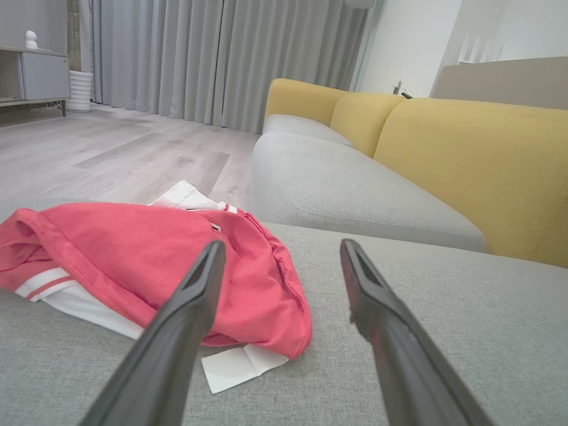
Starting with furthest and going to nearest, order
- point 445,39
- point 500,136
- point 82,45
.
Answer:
point 82,45 → point 445,39 → point 500,136

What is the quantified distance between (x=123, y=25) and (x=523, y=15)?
3514 mm

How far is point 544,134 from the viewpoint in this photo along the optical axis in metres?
0.708

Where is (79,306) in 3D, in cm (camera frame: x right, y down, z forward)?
(-14.9, 6.8, 20.2)

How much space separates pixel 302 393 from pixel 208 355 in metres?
0.069

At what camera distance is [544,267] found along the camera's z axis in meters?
0.526

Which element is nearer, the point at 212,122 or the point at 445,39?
the point at 445,39

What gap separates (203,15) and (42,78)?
1.787 meters

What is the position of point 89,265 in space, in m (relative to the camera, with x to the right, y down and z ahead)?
(-0.142, 0.038, 0.205)

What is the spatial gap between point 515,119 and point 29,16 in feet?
10.985

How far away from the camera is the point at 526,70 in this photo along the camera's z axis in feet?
3.739

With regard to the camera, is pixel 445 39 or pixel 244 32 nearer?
pixel 445 39

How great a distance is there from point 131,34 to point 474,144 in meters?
3.603

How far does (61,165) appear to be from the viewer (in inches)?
56.87

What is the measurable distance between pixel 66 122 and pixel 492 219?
111.21 inches

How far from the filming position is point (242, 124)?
3.583m

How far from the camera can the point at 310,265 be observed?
0.331 metres

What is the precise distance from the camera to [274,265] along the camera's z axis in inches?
10.58

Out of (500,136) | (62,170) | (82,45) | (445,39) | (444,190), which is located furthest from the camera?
(82,45)

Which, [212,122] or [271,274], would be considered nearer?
[271,274]

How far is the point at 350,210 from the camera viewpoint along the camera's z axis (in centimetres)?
66.4

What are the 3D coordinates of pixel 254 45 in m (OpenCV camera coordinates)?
(-0.333, -1.863, 3.273)

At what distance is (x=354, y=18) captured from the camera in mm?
3246
